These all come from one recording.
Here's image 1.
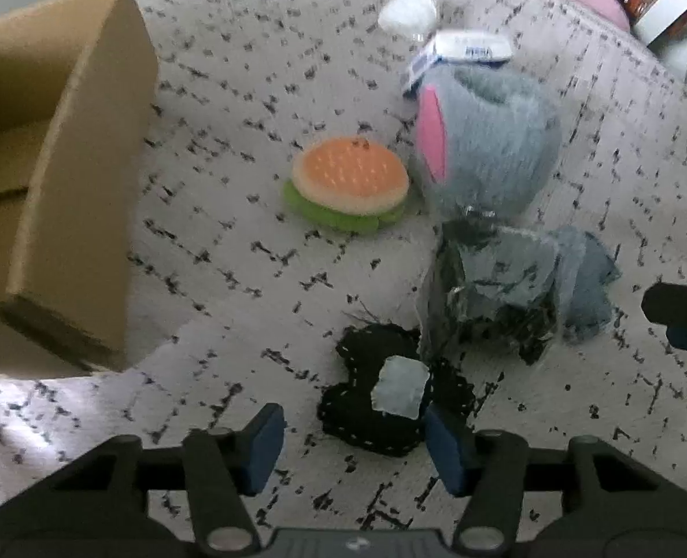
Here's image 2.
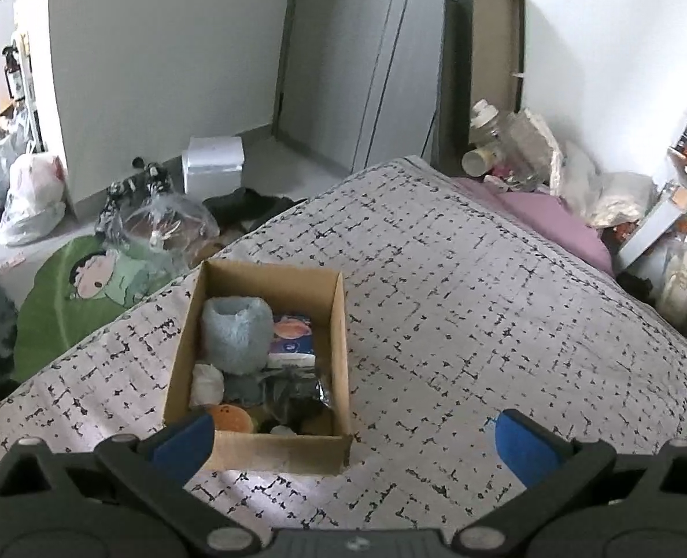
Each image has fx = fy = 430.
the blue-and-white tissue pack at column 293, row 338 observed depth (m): 0.450
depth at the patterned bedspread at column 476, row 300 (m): 0.583
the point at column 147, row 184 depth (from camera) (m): 1.263
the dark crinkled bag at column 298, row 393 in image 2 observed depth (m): 0.392
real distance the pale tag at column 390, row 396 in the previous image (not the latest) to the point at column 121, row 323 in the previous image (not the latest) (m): 0.120
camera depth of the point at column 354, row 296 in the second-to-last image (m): 0.200
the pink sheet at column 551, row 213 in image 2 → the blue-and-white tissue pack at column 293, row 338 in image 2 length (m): 0.605
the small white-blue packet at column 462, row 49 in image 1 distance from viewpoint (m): 0.213
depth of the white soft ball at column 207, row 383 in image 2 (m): 0.380
